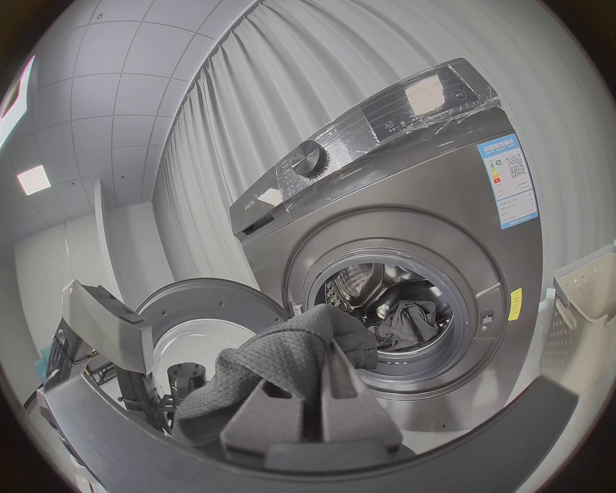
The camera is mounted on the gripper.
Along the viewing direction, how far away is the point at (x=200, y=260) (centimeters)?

185.9 cm

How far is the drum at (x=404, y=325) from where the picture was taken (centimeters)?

40.0 cm

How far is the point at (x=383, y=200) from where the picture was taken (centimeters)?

22.4 cm

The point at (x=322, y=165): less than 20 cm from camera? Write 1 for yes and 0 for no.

0

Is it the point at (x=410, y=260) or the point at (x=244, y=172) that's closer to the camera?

the point at (x=410, y=260)

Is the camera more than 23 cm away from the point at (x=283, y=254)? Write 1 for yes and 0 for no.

1

